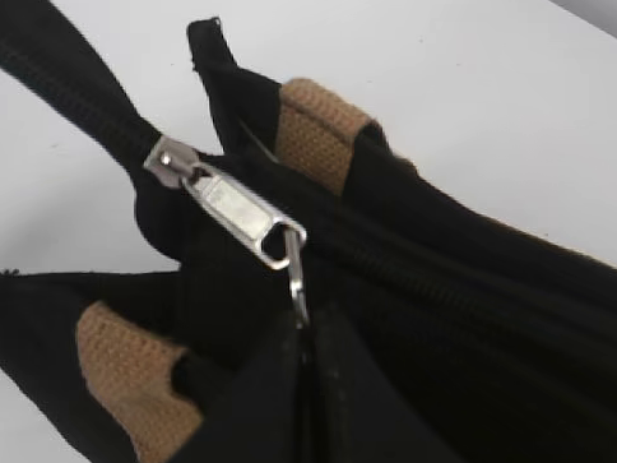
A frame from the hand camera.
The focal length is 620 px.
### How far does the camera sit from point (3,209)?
38.4 centimetres

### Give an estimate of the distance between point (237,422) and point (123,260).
29.2 centimetres

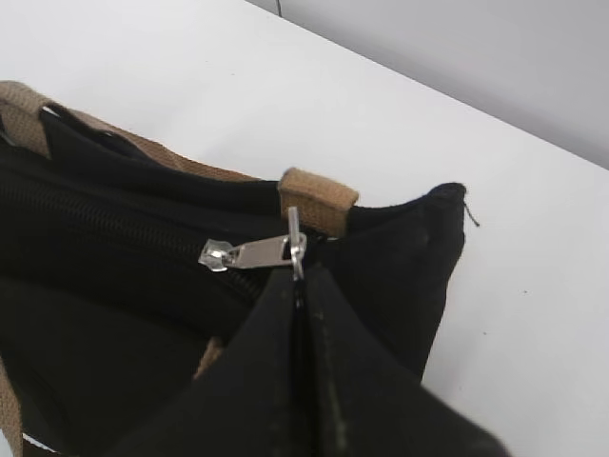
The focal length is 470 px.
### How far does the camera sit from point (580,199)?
33.2 centimetres

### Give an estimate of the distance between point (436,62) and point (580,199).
16.0 centimetres

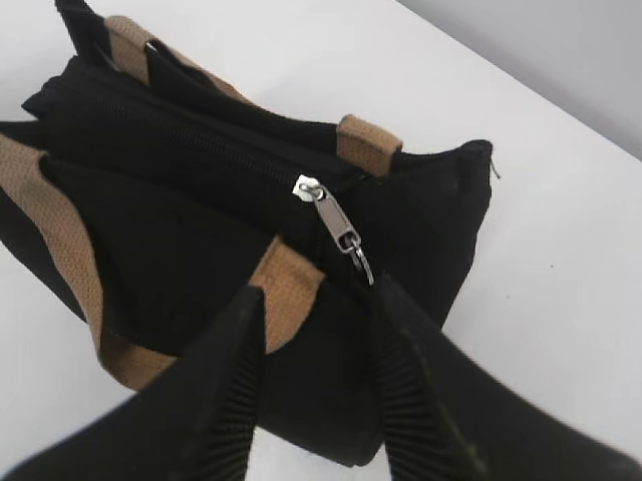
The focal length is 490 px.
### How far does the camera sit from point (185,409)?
7.0 centimetres

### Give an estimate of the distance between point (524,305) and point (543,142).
13.4 centimetres

